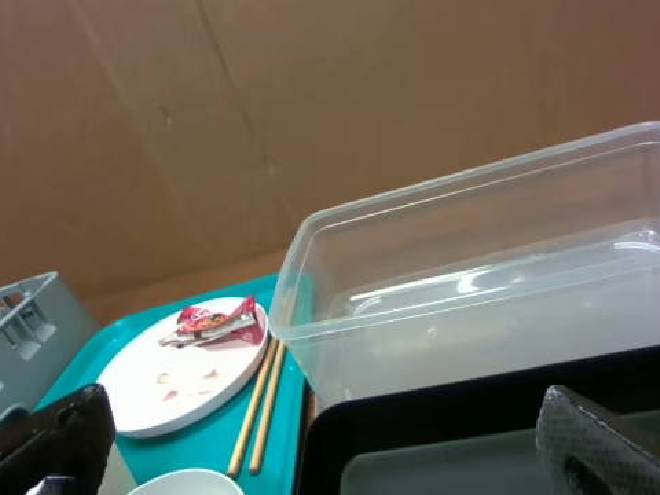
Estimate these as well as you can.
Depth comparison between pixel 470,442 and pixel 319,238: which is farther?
pixel 319,238
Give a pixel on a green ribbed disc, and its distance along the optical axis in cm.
No green ribbed disc in view.
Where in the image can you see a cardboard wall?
299,112
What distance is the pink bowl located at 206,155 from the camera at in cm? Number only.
Not in the image.
